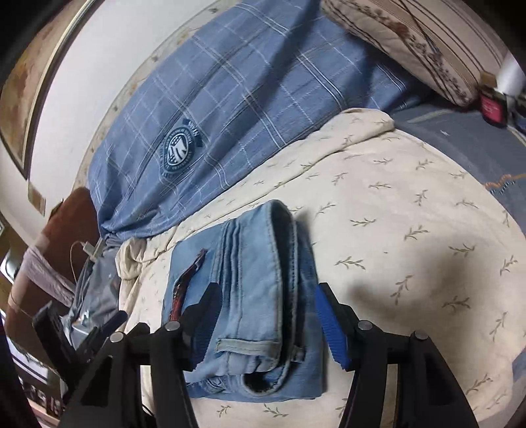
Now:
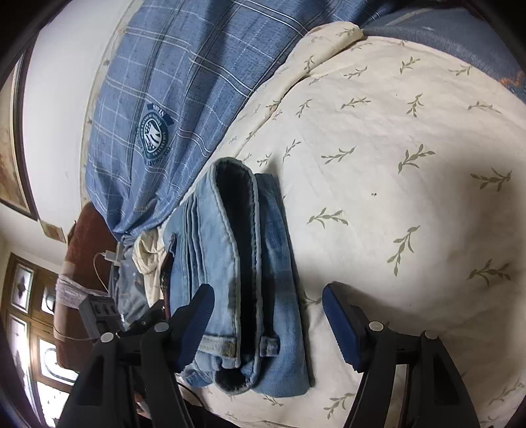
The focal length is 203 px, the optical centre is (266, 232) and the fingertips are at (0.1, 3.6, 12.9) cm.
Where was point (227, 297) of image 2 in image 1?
[269, 311]
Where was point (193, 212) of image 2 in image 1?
[235, 236]
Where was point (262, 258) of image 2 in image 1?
[298, 285]
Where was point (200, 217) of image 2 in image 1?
[242, 242]
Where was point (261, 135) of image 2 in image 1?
[291, 188]
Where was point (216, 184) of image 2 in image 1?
[271, 220]
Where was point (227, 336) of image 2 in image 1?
[268, 342]
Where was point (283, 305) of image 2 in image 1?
[310, 323]
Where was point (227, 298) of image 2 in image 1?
[267, 312]
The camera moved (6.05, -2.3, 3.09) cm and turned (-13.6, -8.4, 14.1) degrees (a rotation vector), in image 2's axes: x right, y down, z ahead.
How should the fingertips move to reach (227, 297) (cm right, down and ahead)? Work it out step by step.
Same point in image 1: (269, 311)
Lens distortion: small
Corrected for the turn = (269, 311) rotated by (13.6, 8.4, -14.1) degrees = (311, 254)
Shift in x = 311 − 227 = 84 px
Pixels from centre = 311 − 266 = 45 px
Depth = (focal length × move right − pixels from centre × move ahead) / shift = (203 × 6.05 − 45 × 3.09) / 84 = (1228.15 − 139.05) / 84 = 1089.1 / 84 = 13.0 cm
Right of the camera ≈ -2.6 cm
Down from the camera ≈ 4.4 cm
From the fingertips = (right, down, depth) − fingertips = (-2.6, 4.4, 13.0) − (0.1, 3.6, 12.9) = (-2.7, 0.8, 0.1) cm
Between the fingers? maybe
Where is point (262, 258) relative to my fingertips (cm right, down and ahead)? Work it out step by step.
Same point in image 1: (298, 285)
Lens distortion: small
Corrected for the turn = (298, 285) rotated by (13.6, 8.4, -14.1) degrees = (334, 224)
Shift in x = 334 − 262 = 72 px
Pixels from centre = 334 − 266 = 68 px
Depth = (focal length × move right − pixels from centre × move ahead) / shift = (203 × 6.05 − 68 × 3.09) / 72 = (1228.15 − 210.12) / 72 = 1018.03 / 72 = 14.1 cm
Right of the camera = (x − centre x) × depth / focal length = (262 − 266) × 14.1 / 203 = -0.3 cm
Down from the camera = (y − centre y) × depth / focal length = (258 − 232) × 14.1 / 203 = 1.8 cm
From the fingertips = (right, down, depth) − fingertips = (-0.3, 1.8, 14.1) − (0.1, 3.6, 12.9) = (-0.4, -1.8, 1.2) cm
Between the fingers? no
